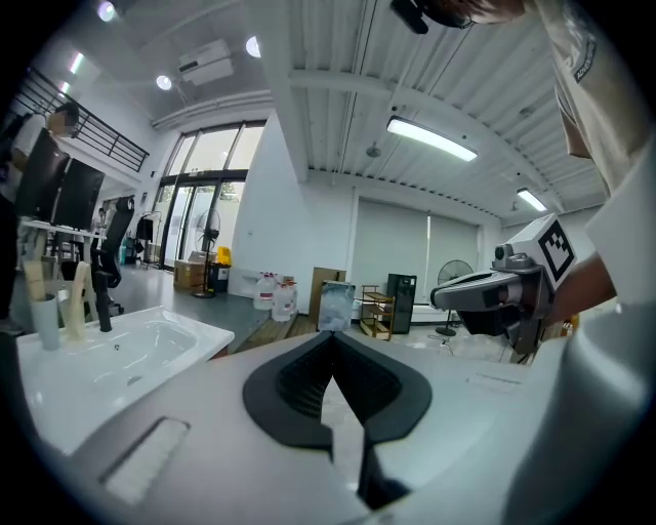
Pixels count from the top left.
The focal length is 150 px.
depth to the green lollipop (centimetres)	Not in this picture.
farther from lens, the point at (363, 176) or the point at (401, 324)	point at (363, 176)
the point at (271, 129)–the point at (417, 230) distance (centimetres)	401
